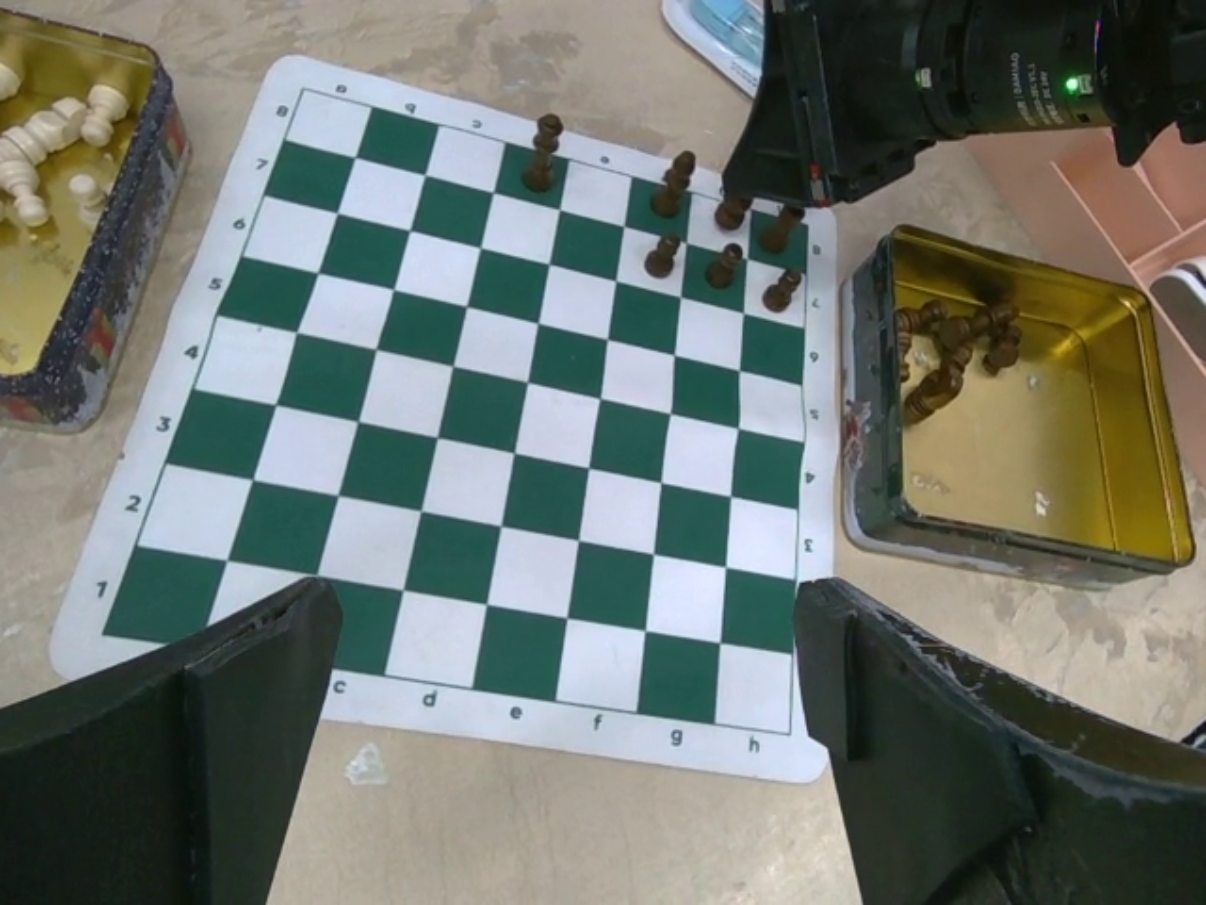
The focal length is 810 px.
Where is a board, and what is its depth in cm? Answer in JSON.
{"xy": [475, 425], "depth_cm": 39.0}
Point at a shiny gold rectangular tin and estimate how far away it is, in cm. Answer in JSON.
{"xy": [1026, 485], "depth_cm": 46.0}
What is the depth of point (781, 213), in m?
0.453
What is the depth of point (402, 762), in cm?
33.1
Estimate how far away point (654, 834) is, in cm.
34.7
